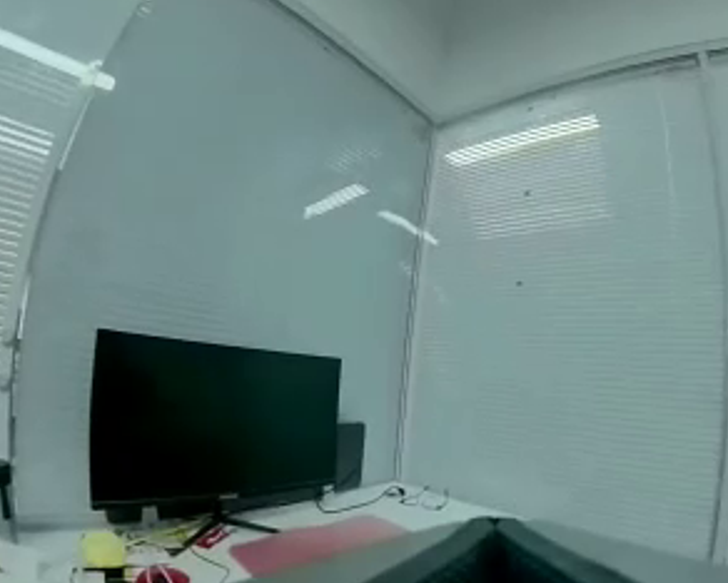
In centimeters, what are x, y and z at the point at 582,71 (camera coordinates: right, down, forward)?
(79.0, -90.6, 122.2)

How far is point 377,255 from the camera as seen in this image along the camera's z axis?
1.491m

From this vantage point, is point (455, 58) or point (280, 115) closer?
point (280, 115)

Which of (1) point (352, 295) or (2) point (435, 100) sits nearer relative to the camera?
(1) point (352, 295)

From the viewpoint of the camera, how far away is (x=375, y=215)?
150.0cm

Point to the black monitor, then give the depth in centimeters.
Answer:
[218,422], 87.9 centimeters

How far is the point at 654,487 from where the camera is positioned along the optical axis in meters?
0.749

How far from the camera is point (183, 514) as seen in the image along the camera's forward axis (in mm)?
901

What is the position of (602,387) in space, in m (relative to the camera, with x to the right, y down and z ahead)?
(0.696, 0.281, 0.938)

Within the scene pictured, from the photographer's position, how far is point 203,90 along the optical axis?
3.562ft

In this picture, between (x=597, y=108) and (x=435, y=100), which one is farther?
(x=435, y=100)

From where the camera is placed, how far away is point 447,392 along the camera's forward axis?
1.364m

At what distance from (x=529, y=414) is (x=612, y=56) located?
1434 mm

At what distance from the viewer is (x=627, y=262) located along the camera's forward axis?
0.969 m

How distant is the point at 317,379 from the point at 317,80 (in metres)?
1.052

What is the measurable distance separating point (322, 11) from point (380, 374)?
143.6 centimetres

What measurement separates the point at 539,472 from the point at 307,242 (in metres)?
1.072

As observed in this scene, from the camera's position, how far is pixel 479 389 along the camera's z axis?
1259 mm
